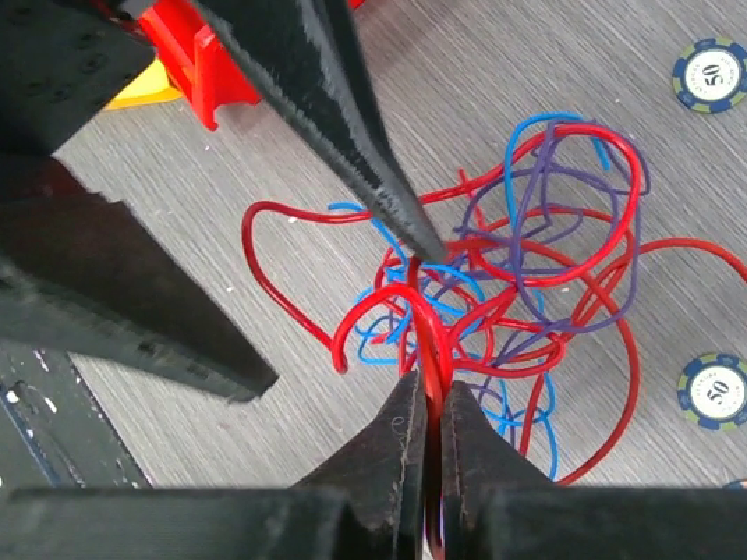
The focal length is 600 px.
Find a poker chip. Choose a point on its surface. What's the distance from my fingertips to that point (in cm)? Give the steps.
Where the fingertips would meet: at (434, 390), depth ≈ 14.9 cm
Poker chip: at (711, 68), depth ≈ 31.8 cm
Forward = object depth - fingertip depth = 31.8 - 14.9 = 16.9 cm
Right of the fingertips ≈ 14.4 cm
Down from the fingertips ≈ -15.2 cm
Total distance = √(forward² + right² + down²) = √(16.9² + 14.4² + (-15.2)²) = 26.9 cm
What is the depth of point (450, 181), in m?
0.354
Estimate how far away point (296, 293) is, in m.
0.377
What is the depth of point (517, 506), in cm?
3.5
